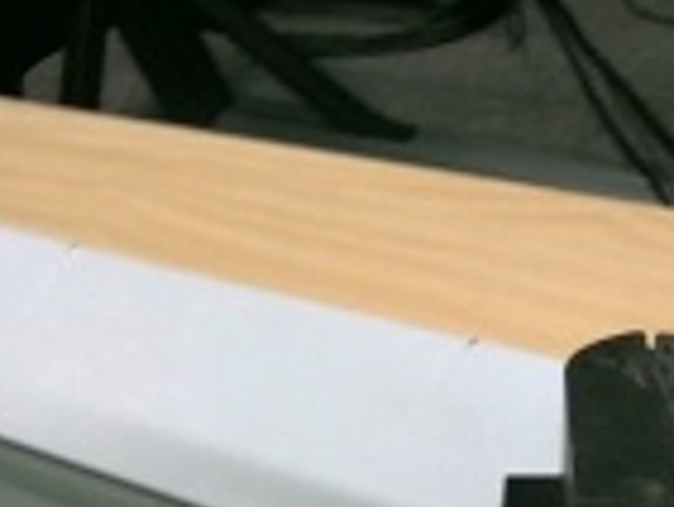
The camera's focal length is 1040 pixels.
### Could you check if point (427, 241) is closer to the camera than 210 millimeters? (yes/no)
No

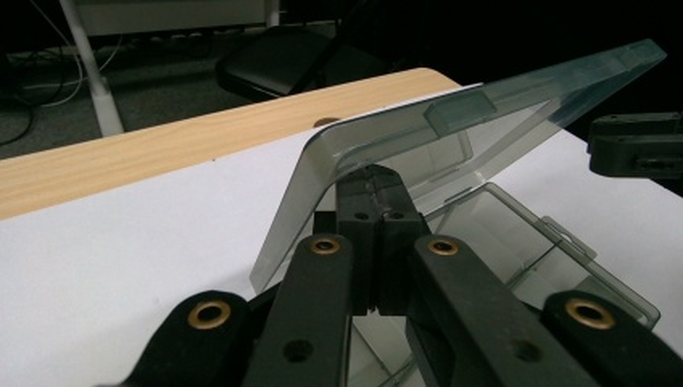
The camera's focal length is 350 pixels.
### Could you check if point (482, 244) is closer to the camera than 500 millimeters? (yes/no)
Yes

